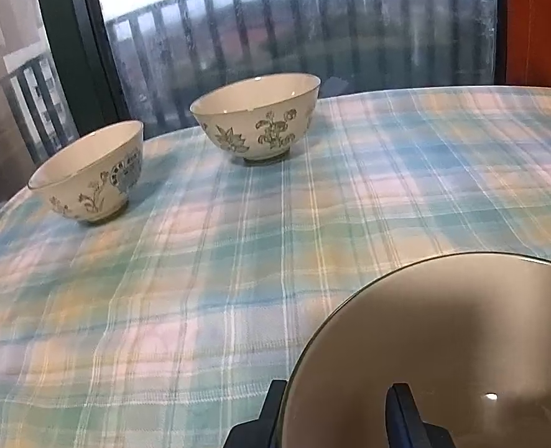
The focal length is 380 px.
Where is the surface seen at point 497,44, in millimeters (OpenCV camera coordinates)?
(338, -309, 499)

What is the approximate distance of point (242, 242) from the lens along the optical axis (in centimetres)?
28.3

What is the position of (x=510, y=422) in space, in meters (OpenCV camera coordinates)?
(0.085, 0.070, 0.107)

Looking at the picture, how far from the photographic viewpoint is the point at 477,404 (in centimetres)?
11.5

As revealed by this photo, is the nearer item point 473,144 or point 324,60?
point 473,144

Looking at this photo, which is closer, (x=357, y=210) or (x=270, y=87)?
(x=357, y=210)

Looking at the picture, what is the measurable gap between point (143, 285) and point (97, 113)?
1.595 ft

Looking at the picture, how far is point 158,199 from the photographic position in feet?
1.211

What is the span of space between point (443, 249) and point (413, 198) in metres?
0.065

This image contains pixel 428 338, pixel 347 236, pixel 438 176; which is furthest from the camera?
pixel 438 176

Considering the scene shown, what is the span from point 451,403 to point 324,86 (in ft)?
2.053

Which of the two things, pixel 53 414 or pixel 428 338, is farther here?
pixel 53 414

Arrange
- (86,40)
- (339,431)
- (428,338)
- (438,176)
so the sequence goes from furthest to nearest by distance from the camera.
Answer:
(86,40) → (438,176) → (428,338) → (339,431)

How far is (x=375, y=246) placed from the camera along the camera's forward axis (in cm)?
25.1

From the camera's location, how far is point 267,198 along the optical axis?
1.075 ft

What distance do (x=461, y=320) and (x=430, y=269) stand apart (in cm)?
2.2

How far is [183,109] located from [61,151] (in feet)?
1.143

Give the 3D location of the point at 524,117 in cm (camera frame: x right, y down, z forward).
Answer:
(30.1, -14.7, 39.6)

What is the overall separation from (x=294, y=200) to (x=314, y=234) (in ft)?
0.171

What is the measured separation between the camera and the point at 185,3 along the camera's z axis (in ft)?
1.880

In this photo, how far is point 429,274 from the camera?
0.395 ft

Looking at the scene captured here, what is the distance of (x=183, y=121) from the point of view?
70.5 cm

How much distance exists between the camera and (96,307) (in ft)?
0.846
